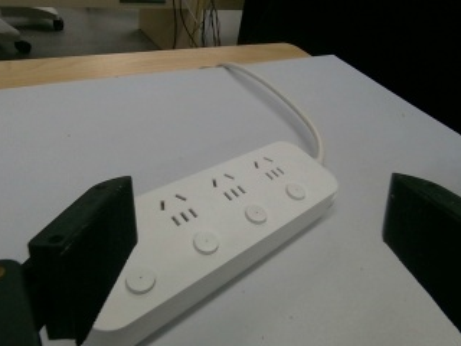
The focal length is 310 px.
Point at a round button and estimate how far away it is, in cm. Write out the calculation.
Location: (139, 276)
Endpoints: (126, 280), (154, 280)
Size in pixels = 154 - 126 = 28 px
Physical size: about 1.4 cm
Distance from the camera = focal length * physical size / size in pixels = 310 * 1.4 / 28 = 15.5 cm
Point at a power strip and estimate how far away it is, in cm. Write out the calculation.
Location: (215, 219)
Endpoints: (168, 184), (231, 277)
Size in pixels = sqrt((231 - 168)^2 + (277 - 184)^2) = 112 px
Physical size: about 7.1 cm
Distance from the camera = focal length * physical size / size in pixels = 310 * 7.1 / 112 = 19.7 cm
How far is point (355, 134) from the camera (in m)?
0.369
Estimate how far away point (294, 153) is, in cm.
26.3
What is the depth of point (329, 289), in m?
0.214
